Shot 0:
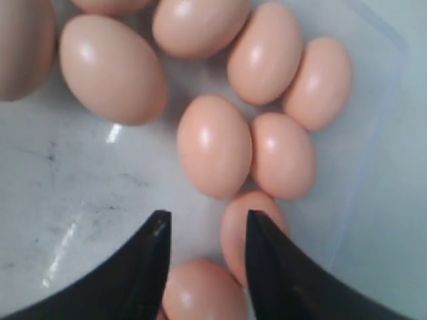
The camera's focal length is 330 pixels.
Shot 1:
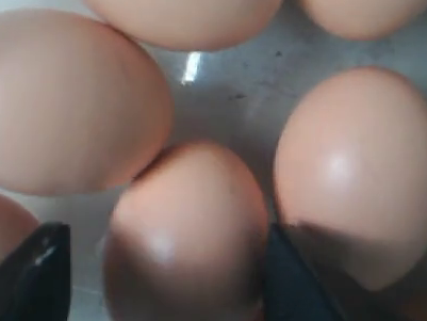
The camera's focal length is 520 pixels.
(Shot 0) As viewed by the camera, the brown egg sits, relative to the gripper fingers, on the right.
